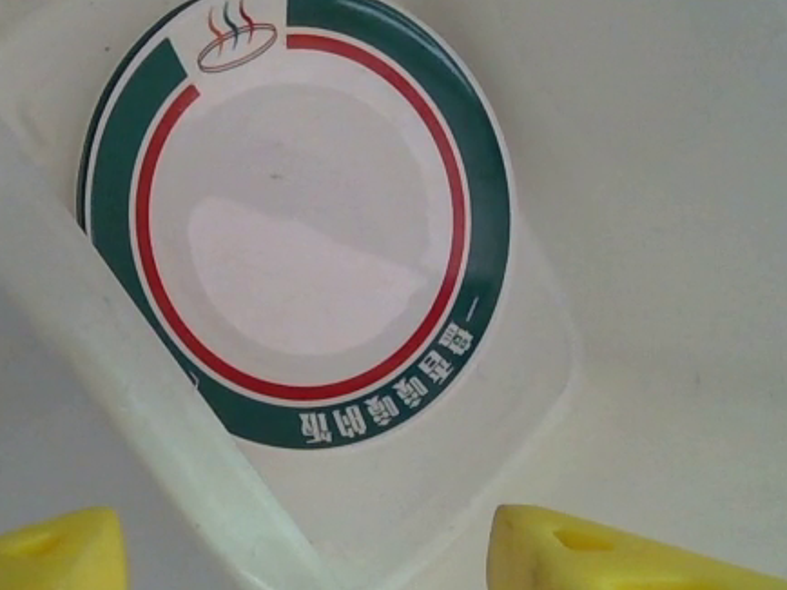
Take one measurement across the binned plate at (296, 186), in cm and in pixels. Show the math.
Physical size ~ 18.8 cm
Edges: (175, 12), (446, 388)
Size in the image = sqrt((446 - 175)**2 + (388 - 12)**2) = 463 px
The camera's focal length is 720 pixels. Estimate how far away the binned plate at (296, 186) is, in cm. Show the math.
Depth = focal length * physical size / size in the image = 720 * 18.8 / 463 = 29.2 cm
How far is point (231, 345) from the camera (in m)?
0.272
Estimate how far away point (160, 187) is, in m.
0.261
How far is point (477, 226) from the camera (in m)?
0.311
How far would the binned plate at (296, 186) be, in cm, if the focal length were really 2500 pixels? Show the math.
Depth = focal length * physical size / size in the image = 2500 * 18.8 / 463 = 101.5 cm
